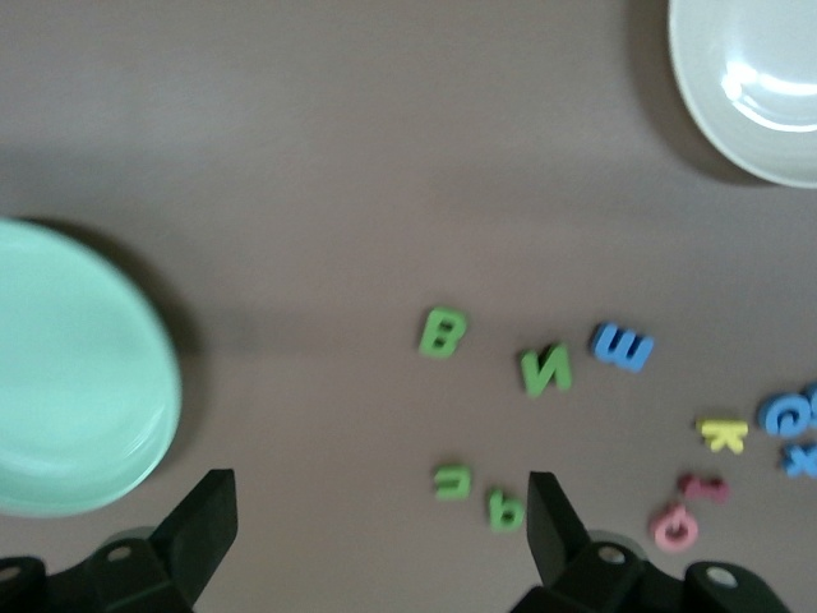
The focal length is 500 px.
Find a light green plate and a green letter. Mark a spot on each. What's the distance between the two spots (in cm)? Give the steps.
Light green plate: pixel (89, 370), depth ≈ 32.6 cm
Green letter: pixel (447, 325), depth ≈ 32.6 cm
Gap across the image ≈ 23.9 cm
Depth gap = 32.6 − 32.6 = 0.0 cm
Straight-line distance = √(gap across the image² + depth gap²) = √(23.9² + 0.0²) = 23.9 cm
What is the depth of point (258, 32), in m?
0.274
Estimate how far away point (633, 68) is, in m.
0.284
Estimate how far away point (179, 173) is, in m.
0.295
